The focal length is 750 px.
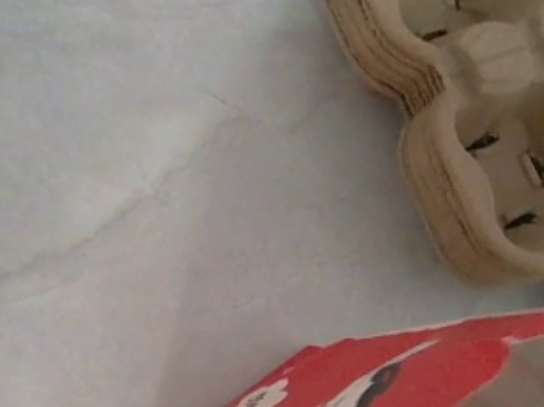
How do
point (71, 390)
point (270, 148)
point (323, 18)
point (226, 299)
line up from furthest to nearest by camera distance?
point (323, 18)
point (270, 148)
point (226, 299)
point (71, 390)

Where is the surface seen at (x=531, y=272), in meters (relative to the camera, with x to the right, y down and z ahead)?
(0.121, 0.033, 0.361)

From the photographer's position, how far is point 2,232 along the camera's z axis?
14.64 inches

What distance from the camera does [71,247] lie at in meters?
0.379

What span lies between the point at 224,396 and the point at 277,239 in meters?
0.089

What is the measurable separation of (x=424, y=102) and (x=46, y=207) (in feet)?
0.655

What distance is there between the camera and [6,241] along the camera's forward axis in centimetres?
37.1

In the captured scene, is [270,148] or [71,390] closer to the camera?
[71,390]

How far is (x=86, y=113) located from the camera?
1.317ft

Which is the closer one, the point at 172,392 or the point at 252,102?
the point at 172,392

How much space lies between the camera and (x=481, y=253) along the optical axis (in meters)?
0.362

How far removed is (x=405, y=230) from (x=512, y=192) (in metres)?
0.060

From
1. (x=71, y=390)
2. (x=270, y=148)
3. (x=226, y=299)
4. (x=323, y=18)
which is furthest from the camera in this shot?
(x=323, y=18)

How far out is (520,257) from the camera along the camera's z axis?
0.357m

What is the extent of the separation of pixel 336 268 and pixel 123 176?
127 mm

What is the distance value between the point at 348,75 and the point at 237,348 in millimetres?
174

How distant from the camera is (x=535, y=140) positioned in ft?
1.369

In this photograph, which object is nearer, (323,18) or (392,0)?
(392,0)

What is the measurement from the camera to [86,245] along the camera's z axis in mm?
382

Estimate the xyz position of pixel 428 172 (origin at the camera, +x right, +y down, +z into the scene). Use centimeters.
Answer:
(7.5, -1.4, 37.5)

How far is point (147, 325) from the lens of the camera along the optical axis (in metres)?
0.379

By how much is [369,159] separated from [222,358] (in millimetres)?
143

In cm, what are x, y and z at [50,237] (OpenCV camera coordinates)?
(-11.4, 1.8, 37.8)
